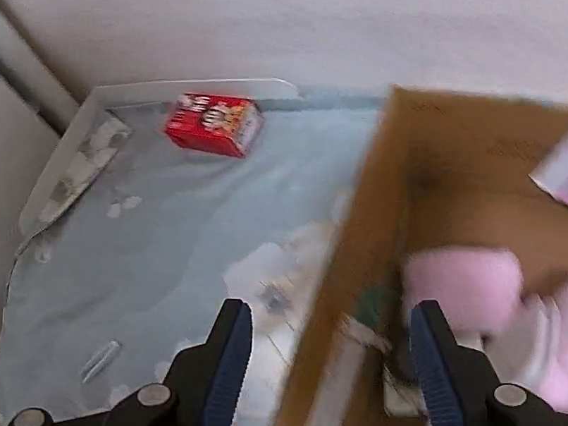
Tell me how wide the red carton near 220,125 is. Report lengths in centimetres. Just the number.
5.5
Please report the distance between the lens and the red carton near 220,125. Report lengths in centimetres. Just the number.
38.2
